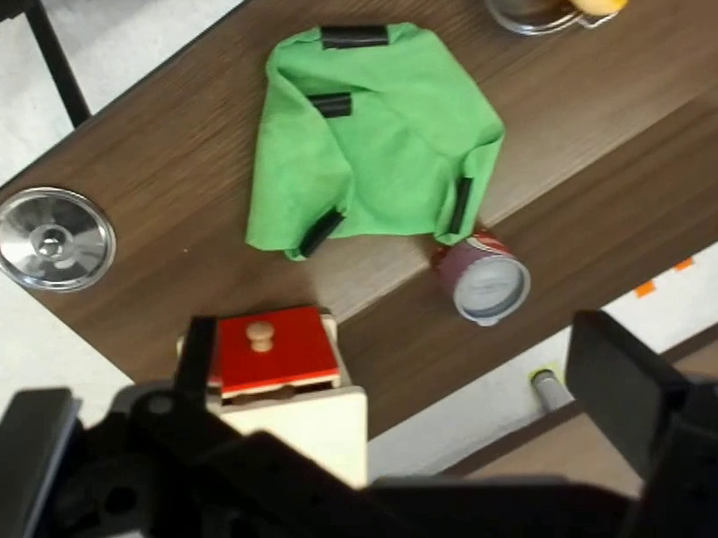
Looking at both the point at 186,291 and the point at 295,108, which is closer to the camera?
the point at 295,108

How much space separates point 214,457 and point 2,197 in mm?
472

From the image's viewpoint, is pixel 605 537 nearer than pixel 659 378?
Yes

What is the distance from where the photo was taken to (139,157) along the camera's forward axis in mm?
487

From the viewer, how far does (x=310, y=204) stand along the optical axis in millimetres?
517

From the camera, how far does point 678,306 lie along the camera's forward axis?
1.789 m

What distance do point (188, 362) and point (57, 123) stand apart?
3.817 ft

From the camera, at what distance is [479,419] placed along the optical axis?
1.774 meters

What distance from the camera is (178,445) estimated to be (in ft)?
0.326

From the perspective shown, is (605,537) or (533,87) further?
(533,87)

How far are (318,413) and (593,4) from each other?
1.139ft

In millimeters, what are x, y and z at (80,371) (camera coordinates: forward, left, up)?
(1415, 638, -237)

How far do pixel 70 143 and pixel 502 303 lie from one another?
0.376m

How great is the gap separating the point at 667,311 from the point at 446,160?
1.459 meters

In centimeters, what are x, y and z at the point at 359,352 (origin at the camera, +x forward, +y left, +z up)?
(64.2, 0.0, -8.3)

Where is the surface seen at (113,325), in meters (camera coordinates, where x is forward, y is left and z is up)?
(0.560, 0.221, -0.051)

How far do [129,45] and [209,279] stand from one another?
2.295 feet

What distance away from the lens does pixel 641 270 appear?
2.179ft

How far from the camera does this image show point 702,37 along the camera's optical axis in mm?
541

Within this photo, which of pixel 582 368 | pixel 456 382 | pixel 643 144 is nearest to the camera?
pixel 582 368

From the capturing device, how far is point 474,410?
1754 millimetres

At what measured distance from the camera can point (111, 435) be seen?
0.357 ft

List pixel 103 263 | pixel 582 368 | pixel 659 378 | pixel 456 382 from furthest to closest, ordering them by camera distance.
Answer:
1. pixel 456 382
2. pixel 103 263
3. pixel 582 368
4. pixel 659 378
